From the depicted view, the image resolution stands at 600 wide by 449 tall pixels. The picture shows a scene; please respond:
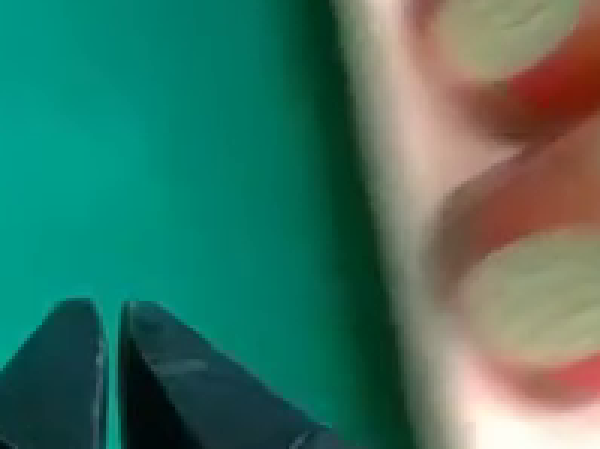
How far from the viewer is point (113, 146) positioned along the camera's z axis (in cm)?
28.3

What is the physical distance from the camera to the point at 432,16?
0.988ft

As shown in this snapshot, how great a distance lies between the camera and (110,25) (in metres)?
0.30

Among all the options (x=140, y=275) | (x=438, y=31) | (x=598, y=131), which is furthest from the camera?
(x=438, y=31)

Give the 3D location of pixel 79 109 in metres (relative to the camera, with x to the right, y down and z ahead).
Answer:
(-0.064, -0.033, 0.281)

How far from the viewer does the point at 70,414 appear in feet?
0.25

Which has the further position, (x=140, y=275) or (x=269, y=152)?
(x=269, y=152)

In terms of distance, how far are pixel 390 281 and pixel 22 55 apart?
13.3 centimetres

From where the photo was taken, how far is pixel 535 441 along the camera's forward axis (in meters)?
0.26

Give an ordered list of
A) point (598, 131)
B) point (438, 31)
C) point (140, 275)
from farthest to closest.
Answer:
1. point (438, 31)
2. point (140, 275)
3. point (598, 131)

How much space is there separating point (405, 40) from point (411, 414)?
0.11 metres

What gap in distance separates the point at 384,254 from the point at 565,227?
3.68 inches

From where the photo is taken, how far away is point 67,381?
0.08 meters

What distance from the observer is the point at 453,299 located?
262 millimetres

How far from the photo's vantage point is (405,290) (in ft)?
0.90

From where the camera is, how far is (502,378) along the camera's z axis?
0.859 ft

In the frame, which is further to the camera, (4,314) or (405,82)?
(405,82)

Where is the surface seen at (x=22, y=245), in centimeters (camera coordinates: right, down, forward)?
(-7.2, 0.6, 25.1)

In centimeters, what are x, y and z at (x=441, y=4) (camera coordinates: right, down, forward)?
(3.8, -6.3, 29.9)

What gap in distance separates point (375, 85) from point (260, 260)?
0.06 m

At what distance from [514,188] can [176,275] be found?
89mm

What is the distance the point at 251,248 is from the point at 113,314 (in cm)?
5.4
